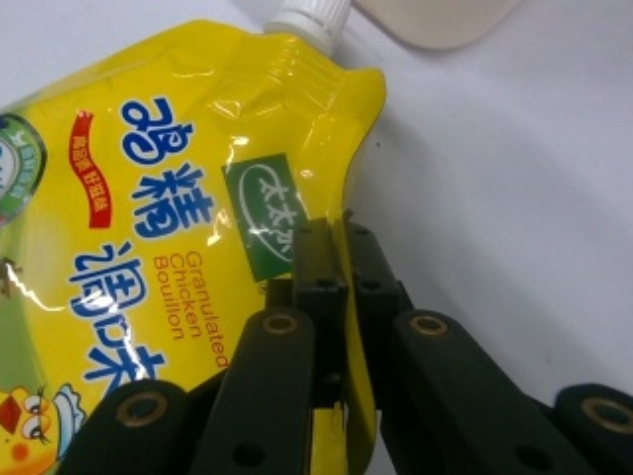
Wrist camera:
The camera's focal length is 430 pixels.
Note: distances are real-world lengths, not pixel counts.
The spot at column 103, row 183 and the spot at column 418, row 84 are 10.5 cm apart.
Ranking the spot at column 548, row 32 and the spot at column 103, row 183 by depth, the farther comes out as the spot at column 548, row 32.
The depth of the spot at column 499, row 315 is 13.2 cm.
